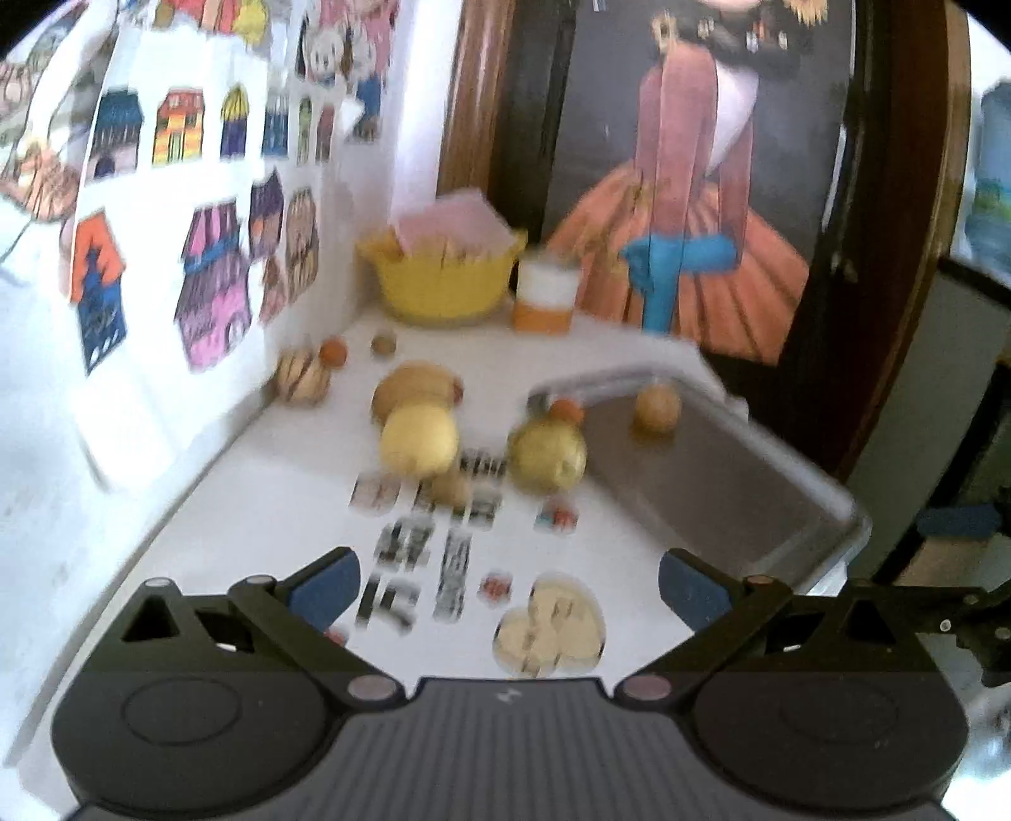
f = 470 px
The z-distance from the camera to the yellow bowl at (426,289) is 20.8 in.
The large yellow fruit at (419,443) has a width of 2.1 in.
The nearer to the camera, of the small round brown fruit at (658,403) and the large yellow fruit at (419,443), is the large yellow fruit.
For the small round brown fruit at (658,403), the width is 1.8 in.
